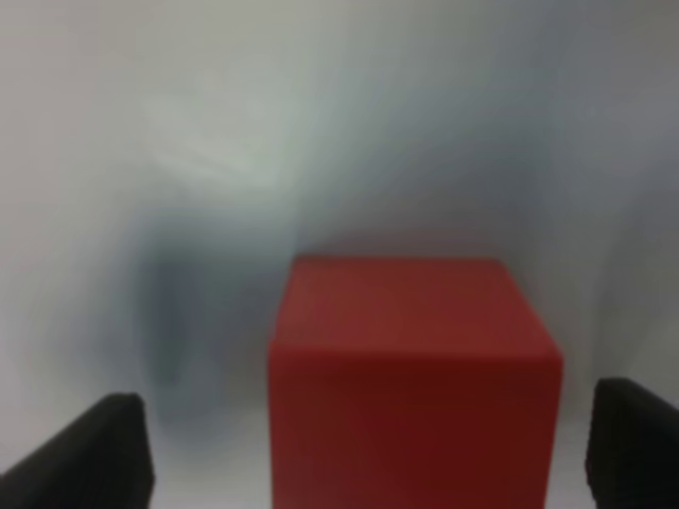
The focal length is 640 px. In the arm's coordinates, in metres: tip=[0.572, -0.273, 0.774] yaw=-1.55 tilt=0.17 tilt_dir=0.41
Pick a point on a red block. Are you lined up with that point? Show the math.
Red block: pixel (416, 368)
Where the gripper would land: (355, 416)
Gap right in the image ≈ 0.008 m
Gap up in the image ≈ 0.021 m
Image right, in the arm's axes = (cos(yaw), sin(yaw)) = (cos(-1.55), sin(-1.55)) = (0.021, -1.000)
Image up, in the arm's axes = (-sin(yaw), cos(yaw)) = (1.000, 0.021)
Move = gap right × image right + gap up × image up = 0.008 × (0.021, -1.000) + 0.021 × (1.000, 0.021) = (0.021, -0.008) m
Goal = tip + move = (0.572, -0.273) + (0.021, -0.008) = (0.593, -0.281) m
Length of the move = √(0.021² + (-0.008)²) = 0.022 m
Lined up (within 0.02 m)? 0.022 ≥ 0.02, so no
